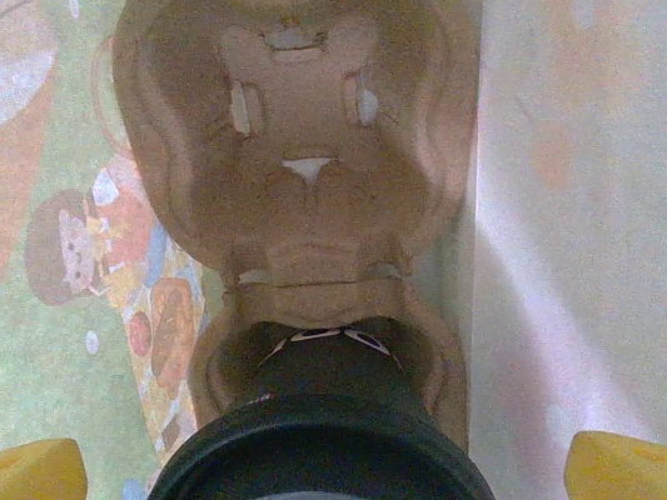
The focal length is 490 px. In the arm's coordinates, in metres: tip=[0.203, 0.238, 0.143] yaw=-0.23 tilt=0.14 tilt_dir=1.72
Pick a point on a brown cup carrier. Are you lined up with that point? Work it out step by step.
Brown cup carrier: pixel (298, 108)
Going straight down, the gripper lands at: (328, 426)
Offset right in the picture ≈ -0.015 m
Offset up in the picture ≈ 0.066 m
Picture right, in the arm's axes = (cos(yaw), sin(yaw)) = (cos(-0.23), sin(-0.23)) = (0.974, -0.228)
Picture up, in the arm's axes = (-sin(yaw), cos(yaw)) = (0.228, 0.974)
Move = offset right × picture right + offset up × picture up = -0.015 × (0.974, -0.228) + 0.066 × (0.228, 0.974) = (0.000, 0.068) m
Goal = tip + move = (0.203, 0.238) + (0.000, 0.068) = (0.203, 0.306) m
Distance to move = √(0.000² + 0.068²) = 0.068 m
Lined up (within 0.02 m)? 0.068 ≥ 0.02, so no
